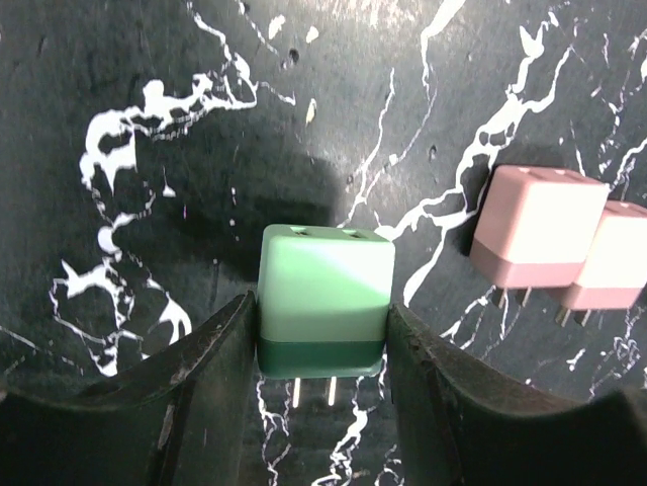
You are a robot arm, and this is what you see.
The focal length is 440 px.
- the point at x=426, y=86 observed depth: 0.157 m.
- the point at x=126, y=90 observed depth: 0.135 m.
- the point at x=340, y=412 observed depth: 0.228 m.
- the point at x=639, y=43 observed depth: 0.169 m.
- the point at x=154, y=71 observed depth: 0.134 m.
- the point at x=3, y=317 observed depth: 0.160 m.
